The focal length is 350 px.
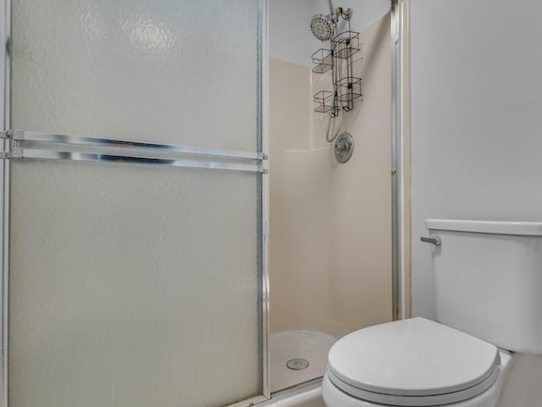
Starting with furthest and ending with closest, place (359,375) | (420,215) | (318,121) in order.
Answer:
(318,121) > (420,215) > (359,375)

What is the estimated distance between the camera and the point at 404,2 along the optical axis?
1544 millimetres

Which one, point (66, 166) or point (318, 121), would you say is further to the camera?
point (318, 121)

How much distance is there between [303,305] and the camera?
79.0 inches

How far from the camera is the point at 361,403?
0.77m

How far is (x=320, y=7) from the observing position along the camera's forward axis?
1.98 metres

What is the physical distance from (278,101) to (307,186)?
1.66 feet

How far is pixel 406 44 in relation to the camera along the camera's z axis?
5.01 ft

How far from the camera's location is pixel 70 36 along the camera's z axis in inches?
35.8

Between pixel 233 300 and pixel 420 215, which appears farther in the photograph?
pixel 420 215

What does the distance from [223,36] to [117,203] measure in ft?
2.05

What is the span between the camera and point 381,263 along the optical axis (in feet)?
5.32

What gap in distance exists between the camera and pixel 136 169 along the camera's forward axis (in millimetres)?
1001

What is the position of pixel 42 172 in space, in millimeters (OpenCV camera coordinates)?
(-575, -78, 889)

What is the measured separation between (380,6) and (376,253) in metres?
1.17

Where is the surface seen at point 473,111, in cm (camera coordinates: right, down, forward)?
(75, -34, 126)

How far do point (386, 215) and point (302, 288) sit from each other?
2.27 ft

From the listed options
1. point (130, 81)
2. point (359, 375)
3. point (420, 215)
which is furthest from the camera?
point (420, 215)

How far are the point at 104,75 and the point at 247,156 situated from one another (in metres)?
0.47

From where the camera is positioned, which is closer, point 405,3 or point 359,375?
point 359,375

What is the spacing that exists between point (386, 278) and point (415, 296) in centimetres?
15

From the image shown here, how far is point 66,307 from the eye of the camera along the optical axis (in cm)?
92

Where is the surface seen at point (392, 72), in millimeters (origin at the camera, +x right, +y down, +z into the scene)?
(557, -599, 1574)
